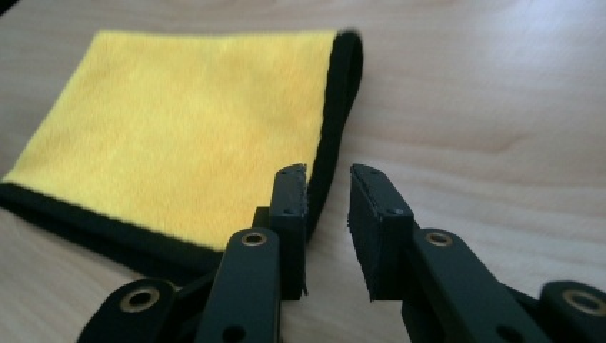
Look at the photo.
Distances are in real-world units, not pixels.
The distance separating the point at column 419, row 126 and the point at column 466, row 83 is roughly 4 centimetres.
For the point at column 189, row 260 versus the point at column 313, row 107, closer to the camera is the point at column 189, row 260.
From the camera's viewpoint, the closer of the point at column 287, row 309 and the point at column 376, row 159 is the point at column 287, row 309.
